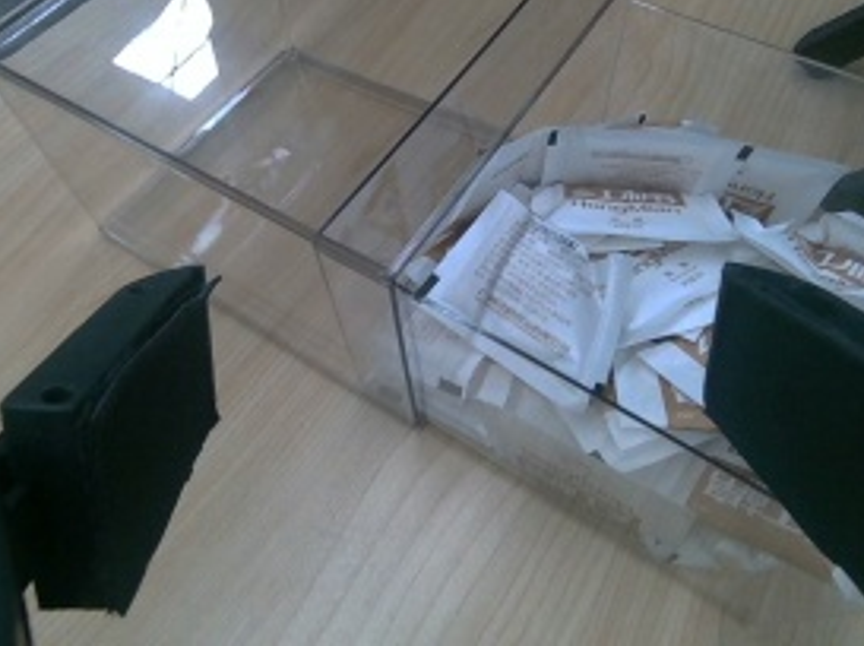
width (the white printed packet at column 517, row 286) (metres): 0.04
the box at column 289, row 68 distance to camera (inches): 15
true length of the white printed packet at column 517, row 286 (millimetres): 60
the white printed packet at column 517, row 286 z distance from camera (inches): 9
